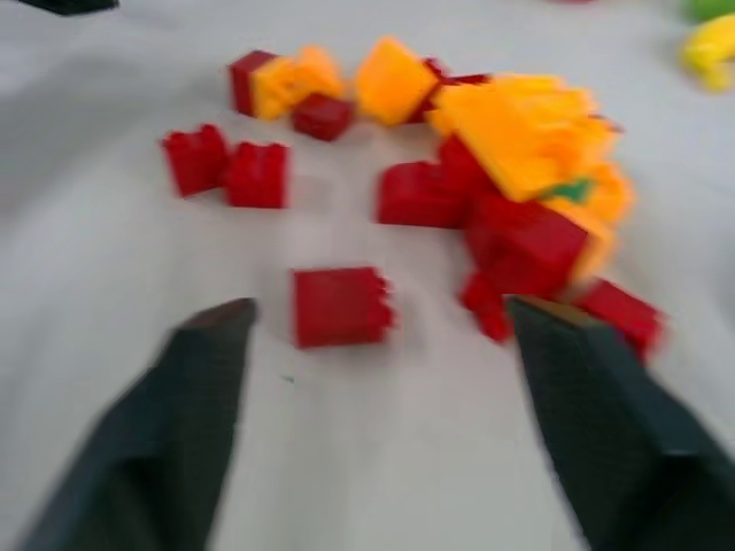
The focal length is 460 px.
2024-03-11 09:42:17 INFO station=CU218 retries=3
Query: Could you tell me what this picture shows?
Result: A gripper's two dark fingers reach over a pale surface scattered with red and orange-yellow toy blocks, some of them heaped together.
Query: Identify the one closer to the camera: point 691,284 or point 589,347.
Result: point 589,347
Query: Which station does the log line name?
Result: The log line names station CU218.
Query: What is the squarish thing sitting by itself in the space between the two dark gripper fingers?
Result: It is a red toy block with small bumps along one side.
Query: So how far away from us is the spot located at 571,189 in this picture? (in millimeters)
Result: approx. 201 mm
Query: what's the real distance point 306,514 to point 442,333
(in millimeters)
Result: approx. 86 mm
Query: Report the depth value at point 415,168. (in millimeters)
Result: approx. 220 mm
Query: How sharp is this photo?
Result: Quite blurry overall.
